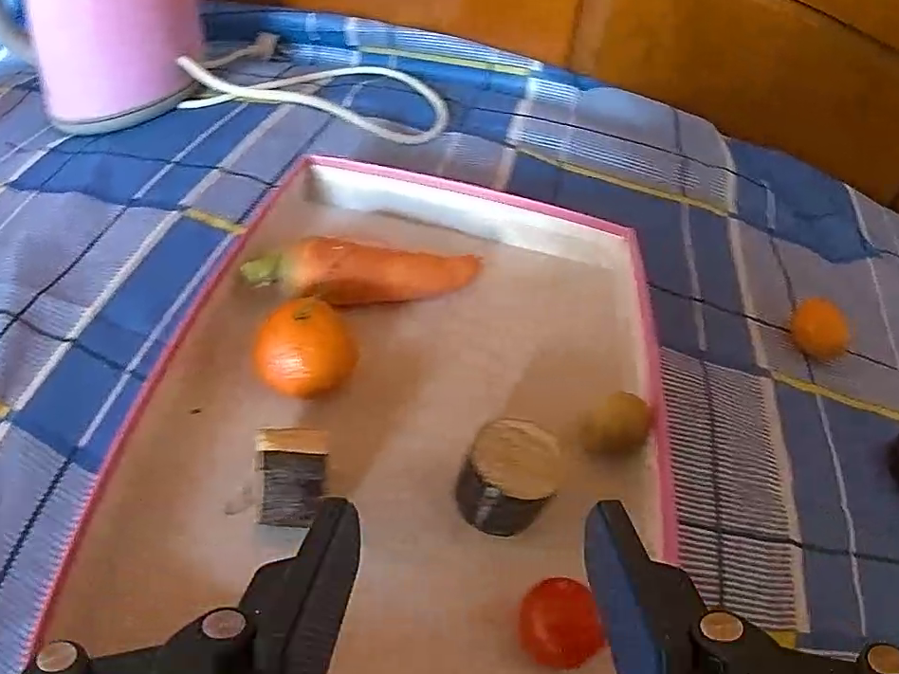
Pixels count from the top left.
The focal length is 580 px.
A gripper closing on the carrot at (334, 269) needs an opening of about 3 centimetres.
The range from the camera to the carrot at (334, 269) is 24 centimetres.
